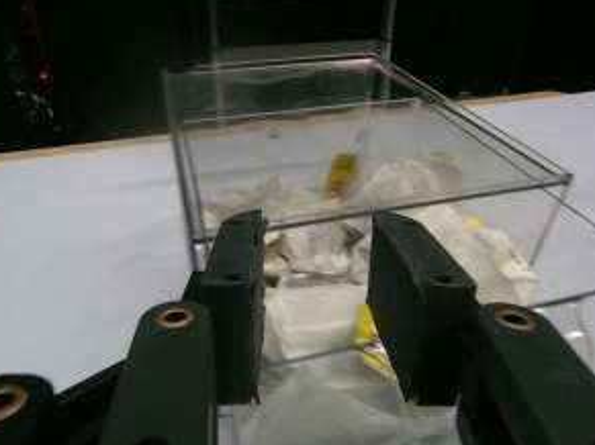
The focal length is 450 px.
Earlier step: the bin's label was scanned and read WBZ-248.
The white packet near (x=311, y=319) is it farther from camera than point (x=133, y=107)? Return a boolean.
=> False
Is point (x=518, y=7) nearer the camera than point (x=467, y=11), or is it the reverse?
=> Point (x=518, y=7)
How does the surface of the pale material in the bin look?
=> It looks crumpled and wrinkled, with many folds.
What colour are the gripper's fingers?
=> Black
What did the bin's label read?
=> The bin's label read WBZ-248.
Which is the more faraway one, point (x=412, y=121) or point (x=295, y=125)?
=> Point (x=295, y=125)
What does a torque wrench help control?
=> How tightly a bolt is turned
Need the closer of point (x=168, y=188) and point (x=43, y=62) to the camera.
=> Point (x=168, y=188)
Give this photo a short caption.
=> Gripper reaching toward a clear bin
